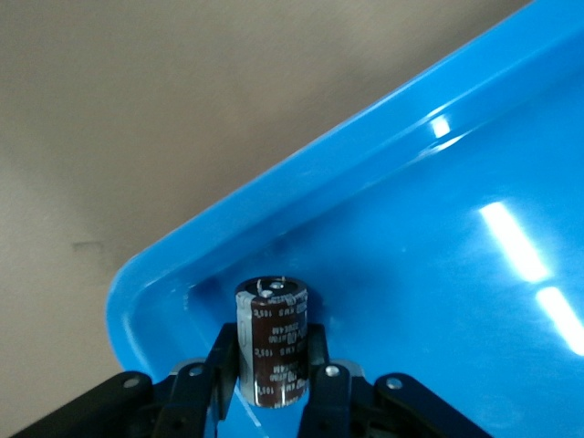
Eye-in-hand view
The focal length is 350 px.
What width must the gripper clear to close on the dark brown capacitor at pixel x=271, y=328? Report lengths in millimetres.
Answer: 28
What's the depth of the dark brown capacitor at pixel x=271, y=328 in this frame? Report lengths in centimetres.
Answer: 13.5
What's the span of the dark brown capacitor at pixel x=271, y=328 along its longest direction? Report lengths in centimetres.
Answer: 5.2
